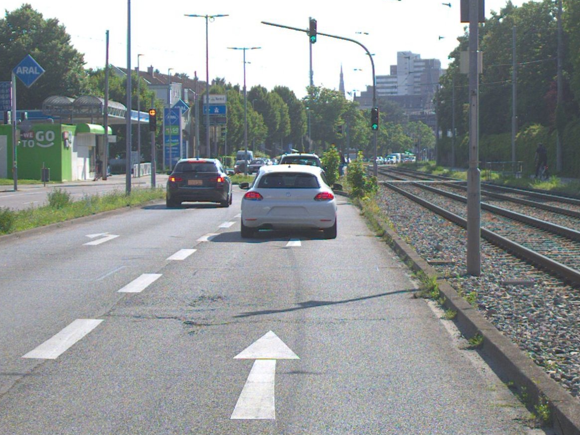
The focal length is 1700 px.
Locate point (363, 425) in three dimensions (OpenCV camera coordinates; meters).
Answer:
(0.42, 1.19, 9.82)

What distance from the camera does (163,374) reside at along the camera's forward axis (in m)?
12.1

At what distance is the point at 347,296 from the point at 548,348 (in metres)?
5.23

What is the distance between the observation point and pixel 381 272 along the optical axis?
22.0 metres

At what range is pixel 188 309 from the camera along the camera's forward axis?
1681 cm

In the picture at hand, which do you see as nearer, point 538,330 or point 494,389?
point 494,389

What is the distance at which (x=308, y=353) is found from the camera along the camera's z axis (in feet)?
43.4

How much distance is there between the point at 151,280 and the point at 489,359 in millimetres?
8066

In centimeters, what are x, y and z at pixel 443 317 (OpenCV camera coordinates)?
(143, 93, 1593)

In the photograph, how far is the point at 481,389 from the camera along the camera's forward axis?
1129 centimetres

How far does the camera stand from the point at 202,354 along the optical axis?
1316 centimetres

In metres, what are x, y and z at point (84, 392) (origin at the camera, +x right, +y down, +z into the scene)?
(-1.33, 1.13, 11.07)

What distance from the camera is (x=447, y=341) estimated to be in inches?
553

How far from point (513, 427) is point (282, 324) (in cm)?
572

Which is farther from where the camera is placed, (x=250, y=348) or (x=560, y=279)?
(x=560, y=279)

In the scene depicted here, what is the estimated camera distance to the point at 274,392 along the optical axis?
11073 mm

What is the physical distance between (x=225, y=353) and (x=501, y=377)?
2.29 m

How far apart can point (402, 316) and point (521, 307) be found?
130 centimetres

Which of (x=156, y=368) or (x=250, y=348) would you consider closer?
(x=156, y=368)

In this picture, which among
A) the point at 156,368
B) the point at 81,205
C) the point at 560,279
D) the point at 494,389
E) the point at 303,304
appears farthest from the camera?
the point at 81,205

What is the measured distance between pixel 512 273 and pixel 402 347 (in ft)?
26.0

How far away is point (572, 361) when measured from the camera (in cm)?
1236

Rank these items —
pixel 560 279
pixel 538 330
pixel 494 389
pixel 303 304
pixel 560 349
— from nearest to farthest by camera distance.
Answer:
1. pixel 494 389
2. pixel 560 349
3. pixel 538 330
4. pixel 303 304
5. pixel 560 279
